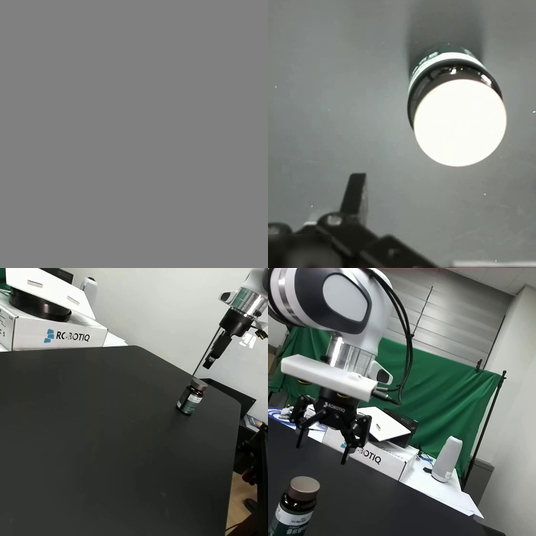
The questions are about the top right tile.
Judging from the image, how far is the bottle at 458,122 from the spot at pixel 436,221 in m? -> 0.206
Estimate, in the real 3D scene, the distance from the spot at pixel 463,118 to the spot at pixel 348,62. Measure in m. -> 0.155
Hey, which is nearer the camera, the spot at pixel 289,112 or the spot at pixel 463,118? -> spot at pixel 463,118
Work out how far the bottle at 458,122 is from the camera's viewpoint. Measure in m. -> 0.192
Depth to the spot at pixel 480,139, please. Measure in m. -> 0.194
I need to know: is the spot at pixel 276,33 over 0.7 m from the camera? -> No
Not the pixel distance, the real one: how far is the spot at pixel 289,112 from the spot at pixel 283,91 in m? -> 0.021
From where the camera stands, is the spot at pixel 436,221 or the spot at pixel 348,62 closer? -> spot at pixel 348,62
